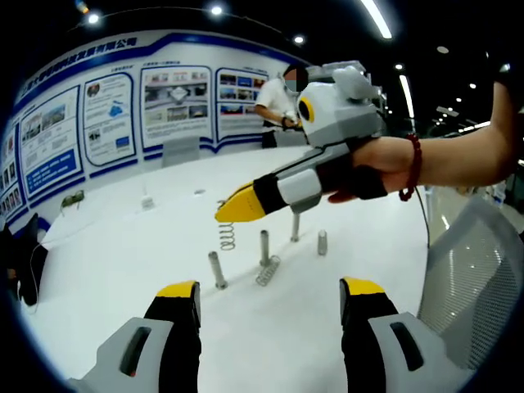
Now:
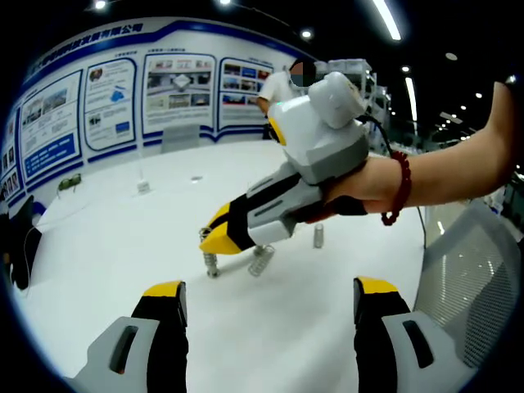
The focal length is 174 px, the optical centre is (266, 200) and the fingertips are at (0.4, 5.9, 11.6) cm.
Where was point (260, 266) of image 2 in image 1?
[266, 276]
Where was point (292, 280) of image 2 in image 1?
[299, 287]
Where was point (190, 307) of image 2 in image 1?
[203, 309]
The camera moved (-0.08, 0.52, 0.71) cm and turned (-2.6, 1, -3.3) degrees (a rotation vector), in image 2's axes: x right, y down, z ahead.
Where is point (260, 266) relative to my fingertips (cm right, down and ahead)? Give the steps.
Same point in image 1: (266, 276)
Lens distortion: small
Without the rotation = (266, 276) rotated by (2.6, -1, 3.3) degrees = (259, 267)
Shift in x = 259 - 260 = -1 px, too small to triangulate
Depth ≈ 22.2 cm
Right of the camera ≈ -0.9 cm
Down from the camera ≈ 8.9 cm
Offset = (right, down, depth) - fingertips = (-0.9, 8.9, 22.2) - (0.4, 5.9, 11.6) = (-1.3, 3.0, 10.6) cm
Between the fingers? no
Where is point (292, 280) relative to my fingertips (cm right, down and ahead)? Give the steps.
Same point in image 1: (299, 287)
Lens distortion: small
Without the rotation = (299, 287) rotated by (2.6, -1, 3.3) degrees = (290, 279)
Shift in x = 290 - 292 = -2 px, too small to triangulate
Depth ≈ 20.6 cm
Right of the camera ≈ 3.4 cm
Down from the camera ≈ 10.3 cm
Offset = (right, down, depth) - fingertips = (3.4, 10.3, 20.6) - (0.4, 5.9, 11.6) = (3.0, 4.4, 9.0) cm
Between the fingers? no
